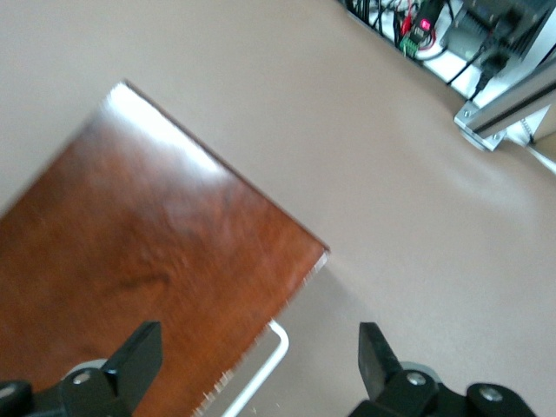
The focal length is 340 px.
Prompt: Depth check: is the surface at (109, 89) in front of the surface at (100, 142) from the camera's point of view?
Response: No

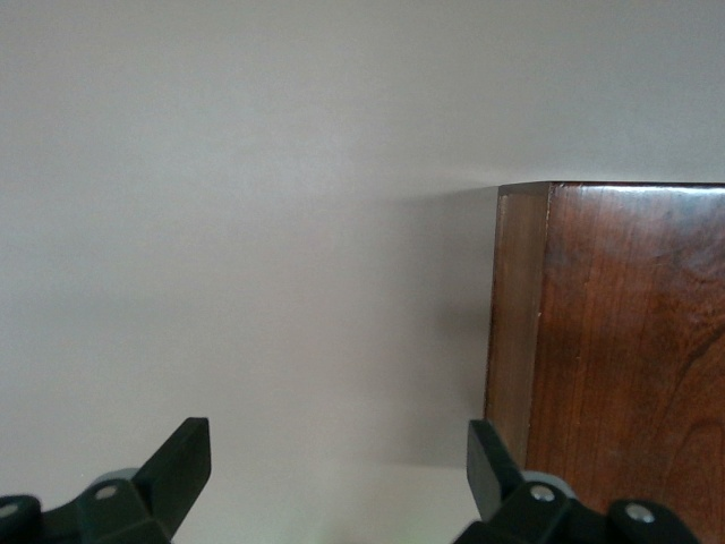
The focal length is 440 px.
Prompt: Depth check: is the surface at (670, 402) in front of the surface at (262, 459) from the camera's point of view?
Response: Yes

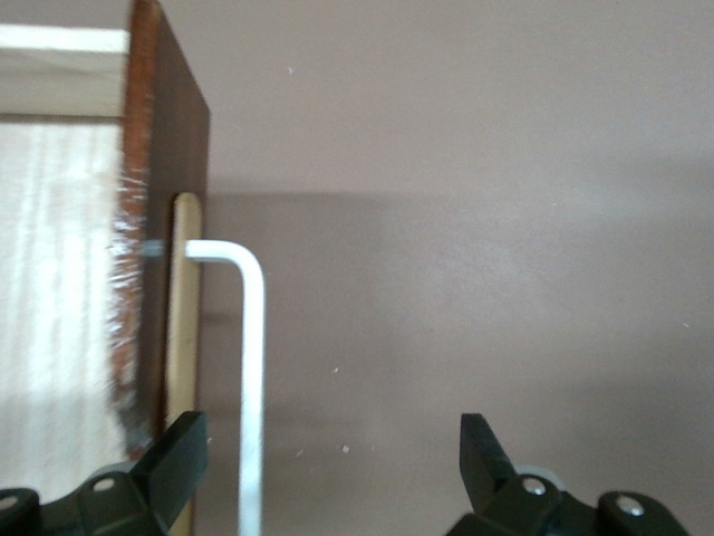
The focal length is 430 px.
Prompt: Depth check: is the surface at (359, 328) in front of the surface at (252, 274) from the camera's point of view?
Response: No

